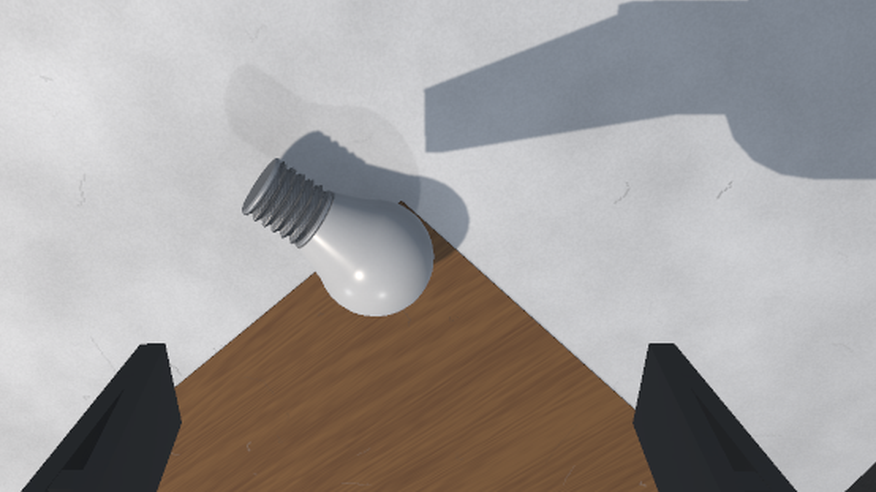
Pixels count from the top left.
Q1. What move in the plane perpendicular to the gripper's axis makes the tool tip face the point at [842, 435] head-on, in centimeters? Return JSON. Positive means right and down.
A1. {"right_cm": 15.1, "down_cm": 10.7}

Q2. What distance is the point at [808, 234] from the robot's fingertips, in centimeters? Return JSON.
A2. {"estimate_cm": 14.7}

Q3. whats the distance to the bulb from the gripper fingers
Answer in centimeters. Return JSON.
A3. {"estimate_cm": 6.5}

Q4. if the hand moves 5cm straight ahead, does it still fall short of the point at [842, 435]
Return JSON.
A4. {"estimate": true}

